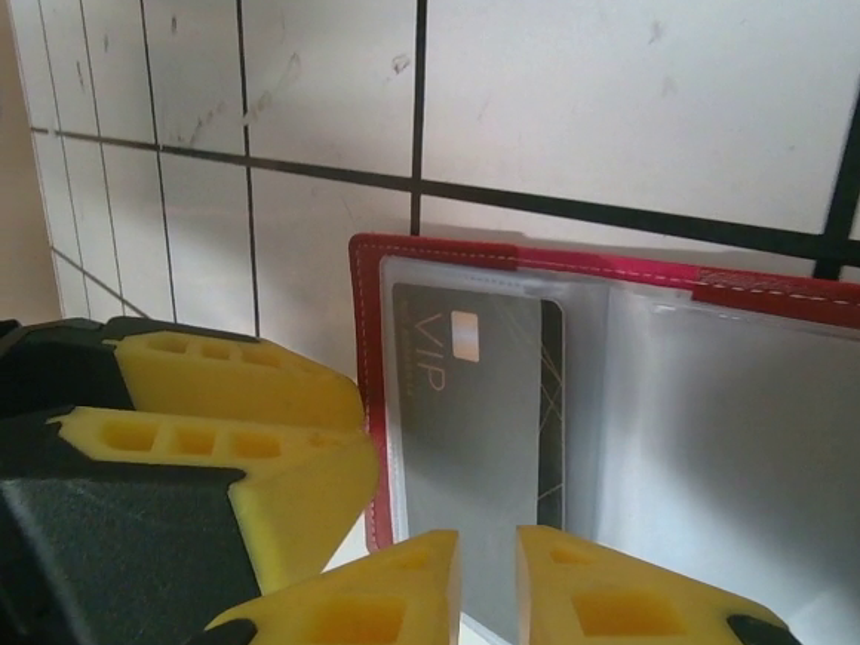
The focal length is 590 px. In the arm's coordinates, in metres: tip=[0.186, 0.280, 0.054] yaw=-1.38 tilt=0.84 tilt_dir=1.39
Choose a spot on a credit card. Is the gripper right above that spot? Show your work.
Credit card: at (467, 424)
Going straight down, the gripper lands at: (625, 480)
Error right in the picture ≈ -0.043 m
Error up in the picture ≈ 0.002 m
Picture right, in the arm's axes = (cos(yaw), sin(yaw)) = (cos(-1.38), sin(-1.38)) = (0.190, -0.982)
Picture up, in the arm's axes = (-sin(yaw), cos(yaw)) = (0.982, 0.190)
Move = error right × picture right + error up × picture up = -0.043 × (0.190, -0.982) + 0.002 × (0.982, 0.190) = (-0.006, 0.043) m
New position = tip + move = (0.186, 0.280) + (-0.006, 0.043) = (0.180, 0.323) m
Length of the move = √((-0.006)² + 0.043²) = 0.043 m
Lined up (within 0.02 m)? 0.043 ≥ 0.02, so no
